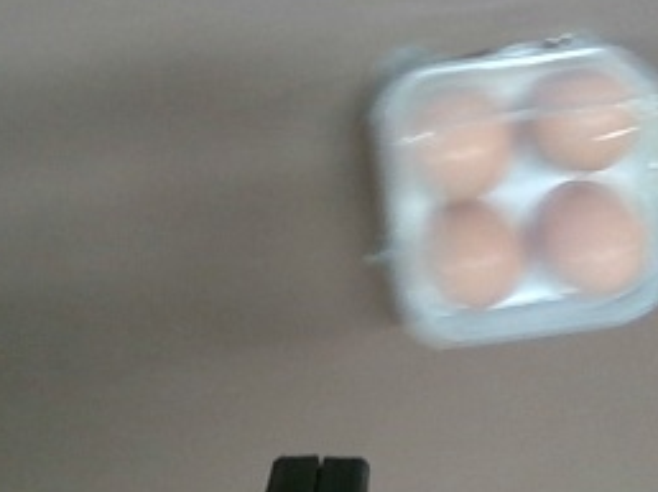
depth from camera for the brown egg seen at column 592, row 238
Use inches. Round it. Around 14 in.
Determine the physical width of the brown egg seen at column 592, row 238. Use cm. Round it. Just about 4 cm.
